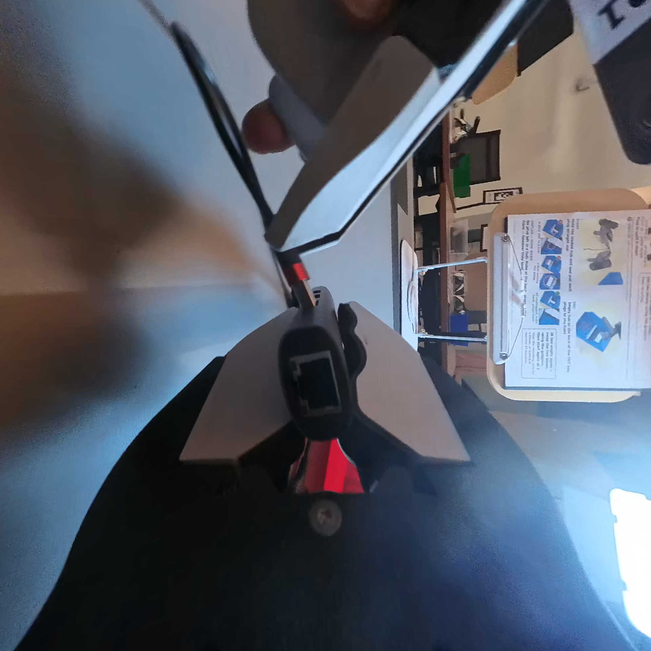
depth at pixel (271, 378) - 8.5 cm
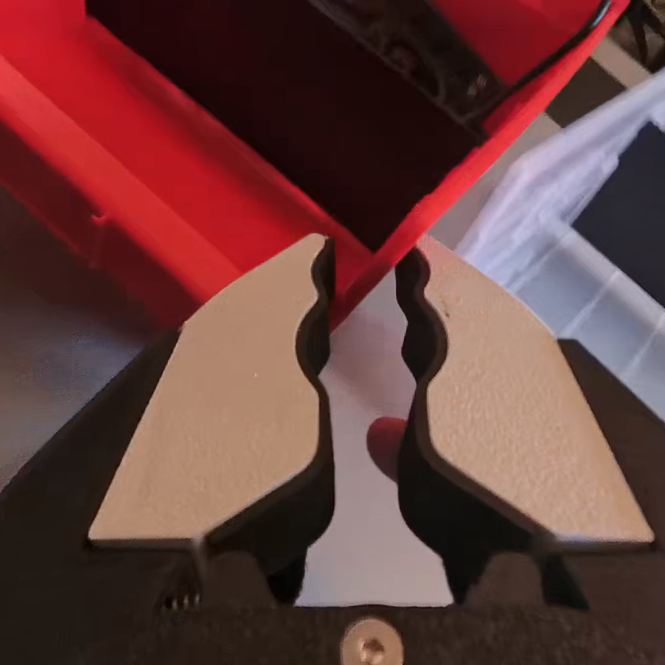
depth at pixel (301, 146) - 20.5 cm
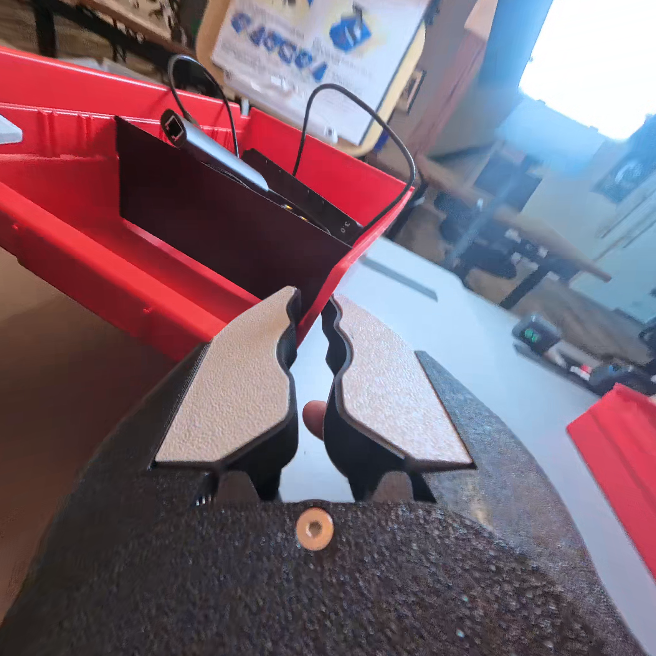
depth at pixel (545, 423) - 50.6 cm
